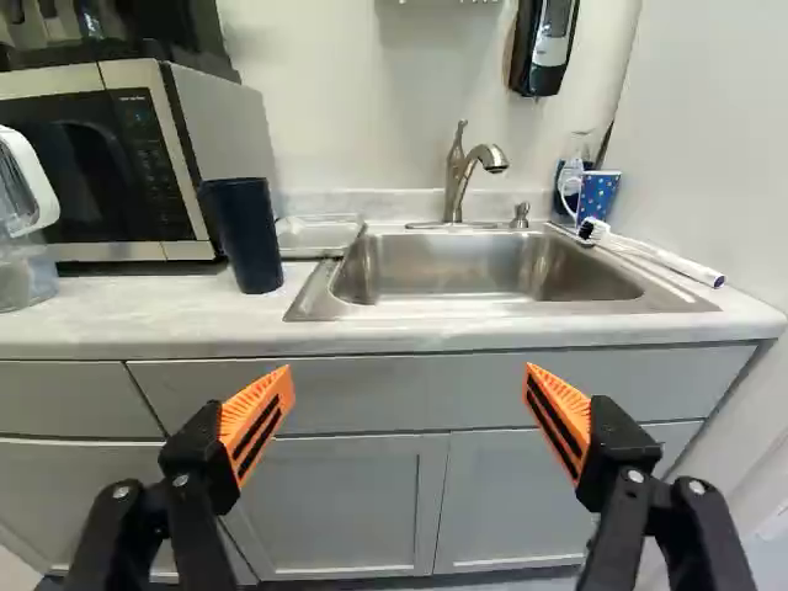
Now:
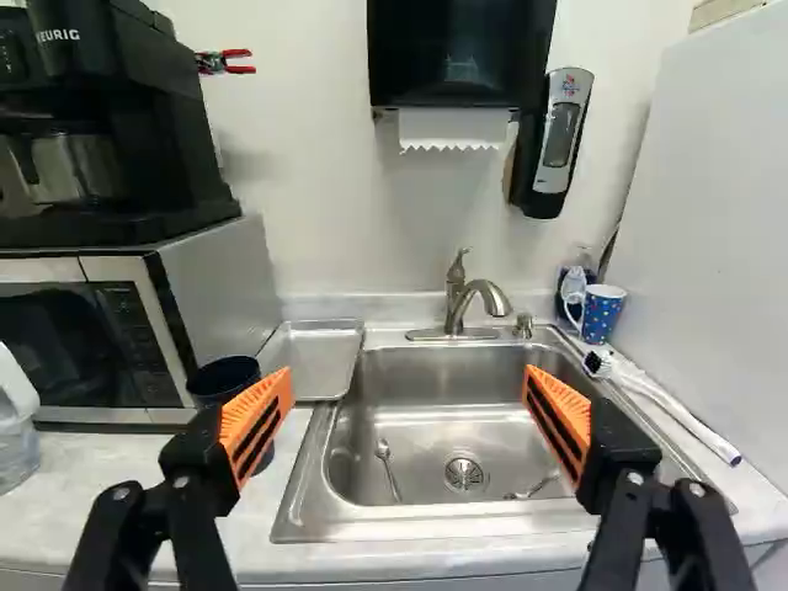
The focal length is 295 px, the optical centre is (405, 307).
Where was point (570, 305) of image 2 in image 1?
[567, 197]
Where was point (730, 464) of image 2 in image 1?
[714, 287]
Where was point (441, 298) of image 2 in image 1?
[440, 194]
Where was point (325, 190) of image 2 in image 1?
[325, 72]
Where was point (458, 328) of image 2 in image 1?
[457, 214]
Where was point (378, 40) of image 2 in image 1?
out of view
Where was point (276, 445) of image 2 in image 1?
[284, 278]
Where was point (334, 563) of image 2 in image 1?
[341, 332]
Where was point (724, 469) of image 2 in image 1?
[708, 292]
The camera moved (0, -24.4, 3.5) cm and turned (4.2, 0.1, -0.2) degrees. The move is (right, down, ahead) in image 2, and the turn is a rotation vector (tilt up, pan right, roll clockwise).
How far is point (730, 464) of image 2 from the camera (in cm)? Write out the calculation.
In image 1: (714, 287)
Lens distortion: too large to triangulate
Estimated depth ≈ 44.2 cm
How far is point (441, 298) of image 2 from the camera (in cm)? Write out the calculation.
In image 1: (440, 194)
Lens distortion: small
Corrected for the turn = (440, 194) rotated by (-4.2, -0.1, 0.2) degrees = (439, 218)
Shift in y = 218 − 298 = -80 px
Pixels from centre = 218 − 307 = -89 px
Depth = (focal length × move down − pixels from centre × move ahead) ÷ shift = (295 × (-24.4) − (-89) × 3.5) ÷ (-80) = (-7198 − (-311.5)) ÷ (-80) = -6886.5 ÷ (-80) = 86.1 cm
